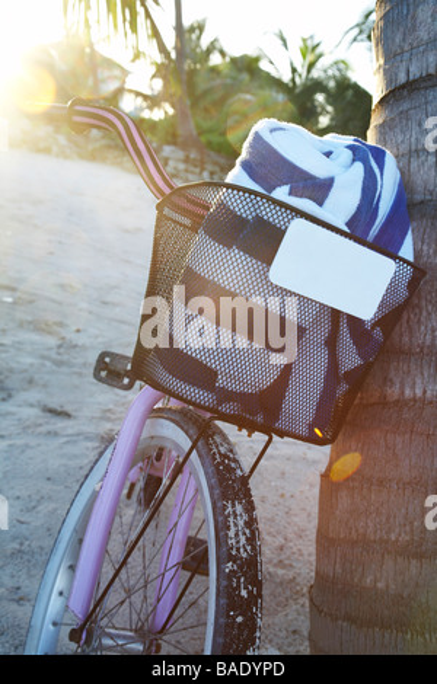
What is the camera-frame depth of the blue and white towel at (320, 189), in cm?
109.9
